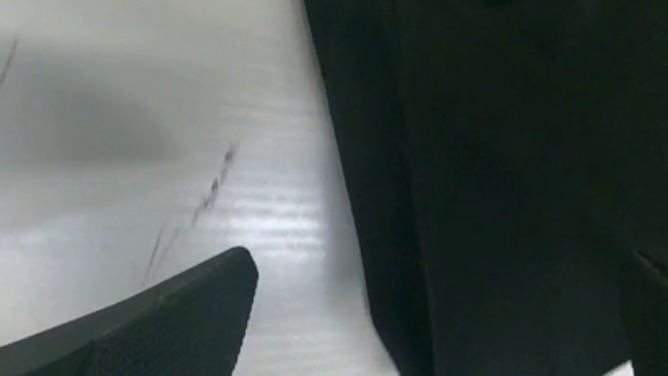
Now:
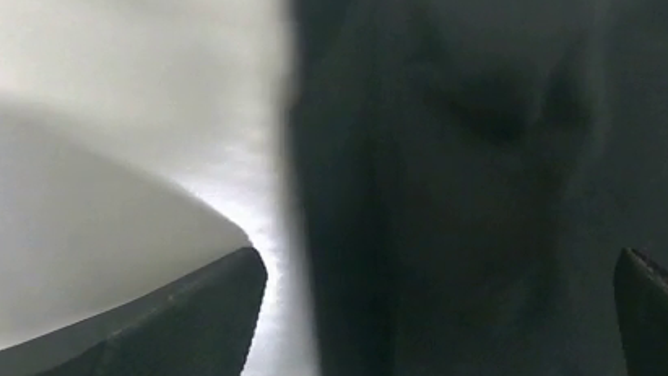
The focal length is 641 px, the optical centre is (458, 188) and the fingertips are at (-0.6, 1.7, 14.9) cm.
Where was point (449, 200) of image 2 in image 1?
[449, 66]
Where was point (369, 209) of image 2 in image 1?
[381, 77]
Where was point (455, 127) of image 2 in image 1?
out of view
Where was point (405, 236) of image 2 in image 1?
[414, 101]
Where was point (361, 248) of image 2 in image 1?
[378, 113]
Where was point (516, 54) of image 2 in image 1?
out of view
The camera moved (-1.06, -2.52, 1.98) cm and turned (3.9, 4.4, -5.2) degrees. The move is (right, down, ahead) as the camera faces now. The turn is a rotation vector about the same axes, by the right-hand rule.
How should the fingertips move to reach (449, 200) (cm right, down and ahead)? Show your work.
Same point in image 1: (449, 66)
Lens distortion: small
Without the rotation = (449, 66) rotated by (-3.9, -4.4, 5.2) degrees = (409, 108)
Shift in y = 108 − 200 = -92 px
Pixels from centre = 108 − 188 = -80 px
Depth = (focal length × move down − pixels from centre × move ahead) ÷ shift = (641 × (-2.52) − (-80) × 1.98) ÷ (-92) = (-1615.32 − (-158.4)) ÷ (-92) = -1456.92 ÷ (-92) = 15.8 cm
Right of the camera = (x − centre x) × depth ÷ focal length = (449 − 458) × 15.8 ÷ 641 = -0.2 cm
Down from the camera = (y − centre y) × depth ÷ focal length = (200 − 188) × 15.8 ÷ 641 = 0.3 cm
Offset = (right, down, depth) − fingertips = (-0.2, 0.3, 15.8) − (-0.6, 1.7, 14.9) = (0.4, -1.4, 0.9) cm
If I closed now, would that point be between the fingertips? no
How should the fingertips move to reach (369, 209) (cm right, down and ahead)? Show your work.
Same point in image 1: (381, 77)
Lens distortion: small
Without the rotation = (381, 77) rotated by (-3.9, -4.4, 5.2) degrees = (340, 112)
Shift in y = 112 − 209 = -97 px
Pixels from centre = 112 − 188 = -76 px
Depth = (focal length × move down − pixels from centre × move ahead) ÷ shift = (641 × (-2.52) − (-76) × 1.98) ÷ (-97) = (-1615.32 − (-150.48)) ÷ (-97) = -1464.84 ÷ (-97) = 15.1 cm
Right of the camera = (x − centre x) × depth ÷ focal length = (369 − 458) × 15.1 ÷ 641 = -2.1 cm
Down from the camera = (y − centre y) × depth ÷ focal length = (209 − 188) × 15.1 ÷ 641 = 0.5 cm
Offset = (right, down, depth) − fingertips = (-2.1, 0.5, 15.1) − (-0.6, 1.7, 14.9) = (-1.5, -1.2, 0.2) cm
If I closed now, would that point be between the fingertips? maybe
